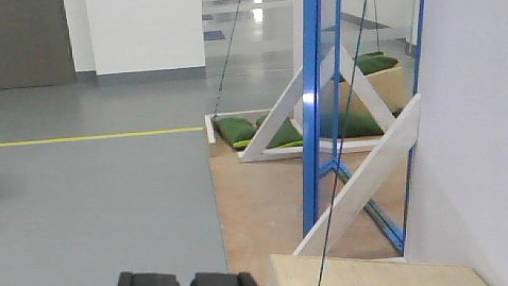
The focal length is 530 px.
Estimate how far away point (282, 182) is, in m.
2.448
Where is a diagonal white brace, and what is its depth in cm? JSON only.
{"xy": [360, 183], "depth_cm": 158.8}
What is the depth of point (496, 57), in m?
1.114
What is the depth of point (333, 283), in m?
1.169
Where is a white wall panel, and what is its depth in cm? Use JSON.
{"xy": [472, 95], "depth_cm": 122.6}
